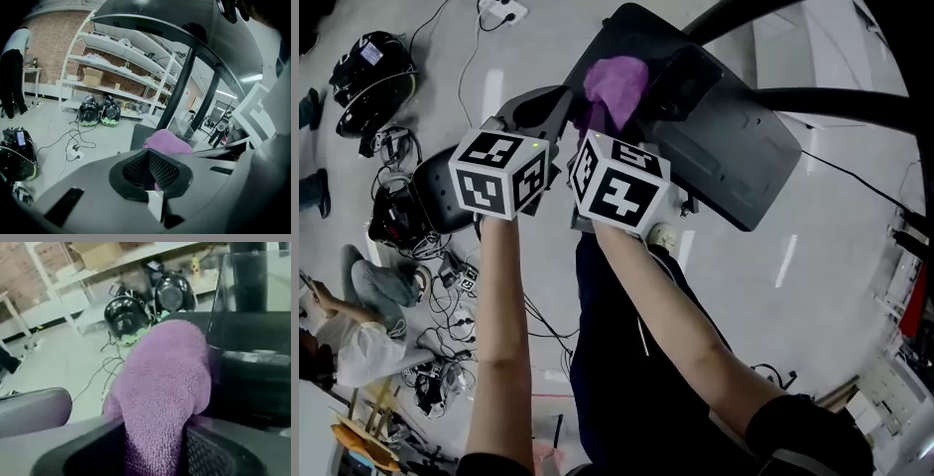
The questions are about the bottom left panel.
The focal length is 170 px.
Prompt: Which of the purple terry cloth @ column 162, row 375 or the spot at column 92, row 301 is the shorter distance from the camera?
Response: purple terry cloth @ column 162, row 375

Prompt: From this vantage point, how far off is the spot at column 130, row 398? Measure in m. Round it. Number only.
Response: 0.10

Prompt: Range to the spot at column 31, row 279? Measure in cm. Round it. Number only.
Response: 195

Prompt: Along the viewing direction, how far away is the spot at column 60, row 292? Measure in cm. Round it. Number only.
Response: 208

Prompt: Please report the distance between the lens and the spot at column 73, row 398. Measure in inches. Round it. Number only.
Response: 45

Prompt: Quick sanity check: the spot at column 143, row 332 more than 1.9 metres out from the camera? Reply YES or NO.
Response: NO.

